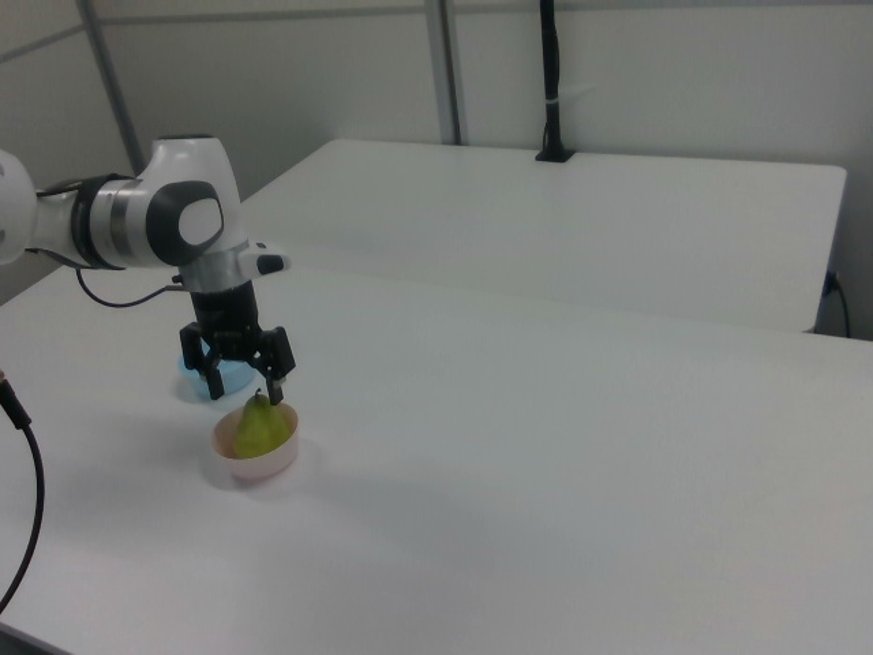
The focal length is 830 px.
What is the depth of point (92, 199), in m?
0.88
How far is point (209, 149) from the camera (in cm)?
93.3
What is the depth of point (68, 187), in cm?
90.7
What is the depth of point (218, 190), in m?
0.95
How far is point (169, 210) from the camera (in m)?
0.86
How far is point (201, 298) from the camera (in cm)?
100.1
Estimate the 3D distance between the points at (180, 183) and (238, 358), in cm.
25.3
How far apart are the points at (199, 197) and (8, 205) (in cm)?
25.1
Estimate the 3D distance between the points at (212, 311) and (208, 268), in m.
0.06
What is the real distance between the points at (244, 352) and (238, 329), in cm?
3.0
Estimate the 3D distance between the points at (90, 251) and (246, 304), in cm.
19.4
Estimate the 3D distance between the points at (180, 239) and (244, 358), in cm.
21.4
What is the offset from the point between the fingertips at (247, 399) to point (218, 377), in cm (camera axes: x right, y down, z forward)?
-4.0, -2.8, 1.0
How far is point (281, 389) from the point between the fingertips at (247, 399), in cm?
5.8
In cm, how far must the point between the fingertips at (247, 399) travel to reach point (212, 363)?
6.8
